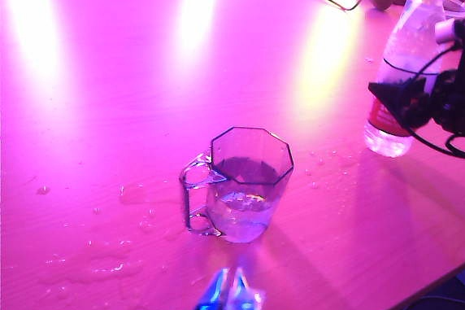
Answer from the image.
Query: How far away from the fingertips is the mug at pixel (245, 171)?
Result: Roughly 296 millimetres.
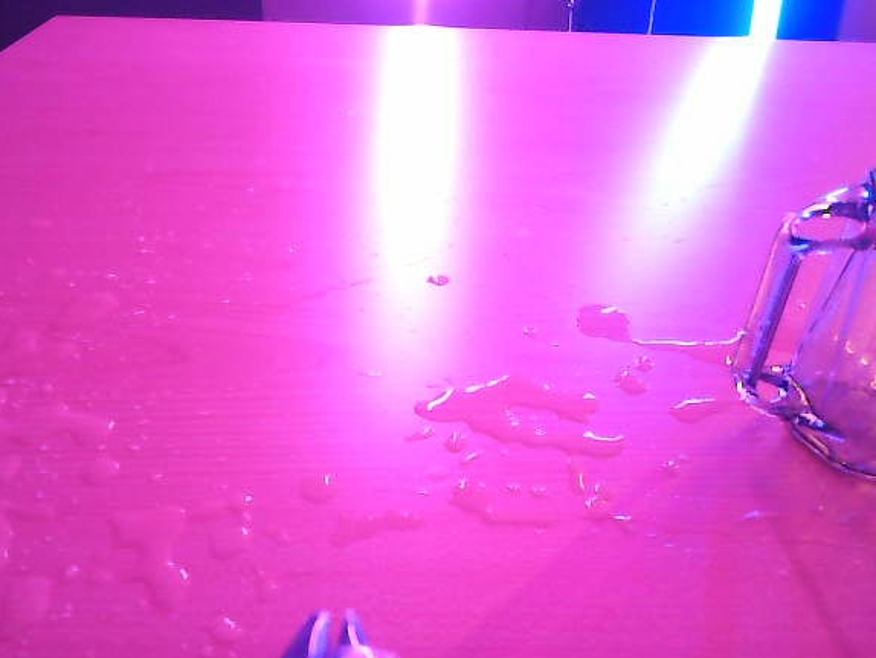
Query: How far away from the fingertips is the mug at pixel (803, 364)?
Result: Roughly 254 millimetres.
